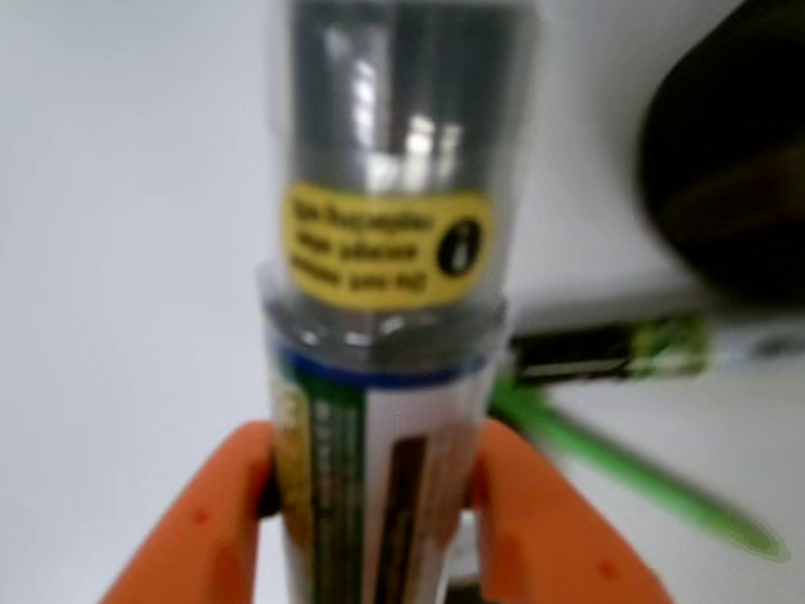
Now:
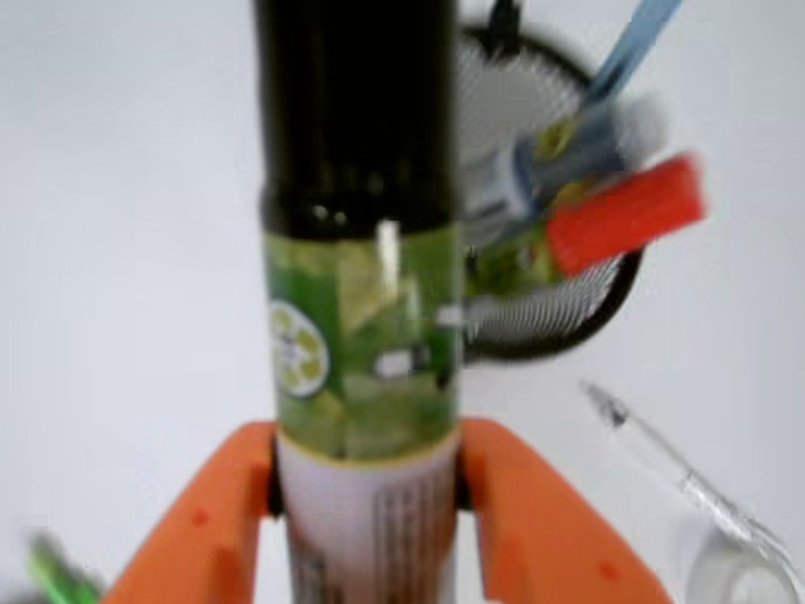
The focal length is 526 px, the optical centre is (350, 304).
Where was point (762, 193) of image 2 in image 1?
out of view
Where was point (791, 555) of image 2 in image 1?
out of view
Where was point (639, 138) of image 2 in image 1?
moved
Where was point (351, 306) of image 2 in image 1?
moved
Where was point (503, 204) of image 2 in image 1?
moved
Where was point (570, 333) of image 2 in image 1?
moved
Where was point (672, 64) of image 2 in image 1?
out of view
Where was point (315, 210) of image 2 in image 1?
moved
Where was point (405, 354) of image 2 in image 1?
moved
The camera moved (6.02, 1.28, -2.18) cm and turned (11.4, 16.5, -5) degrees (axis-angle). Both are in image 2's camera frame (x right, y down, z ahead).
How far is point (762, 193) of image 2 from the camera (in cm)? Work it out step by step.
In image 1: out of view, so can't triangulate
Depth by eye ≈ 29.3 cm
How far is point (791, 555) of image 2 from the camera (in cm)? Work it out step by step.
In image 1: out of view, so can't triangulate
Depth by eye ≈ 25.0 cm
